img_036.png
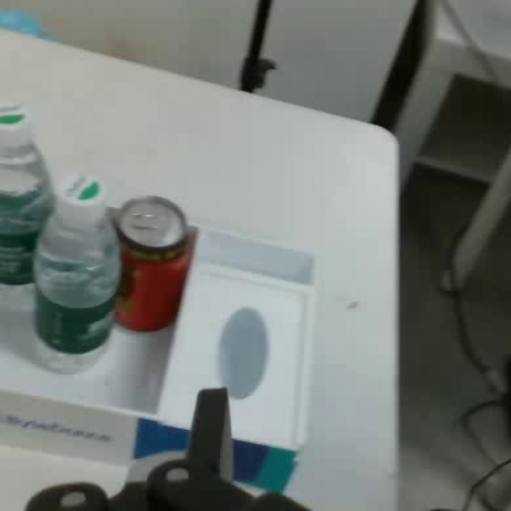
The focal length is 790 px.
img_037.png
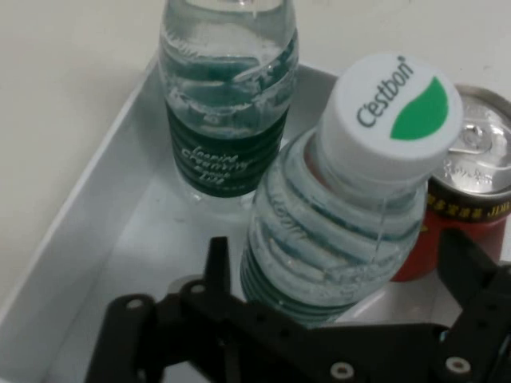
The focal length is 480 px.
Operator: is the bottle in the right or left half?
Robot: right
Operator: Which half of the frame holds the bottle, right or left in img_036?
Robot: left
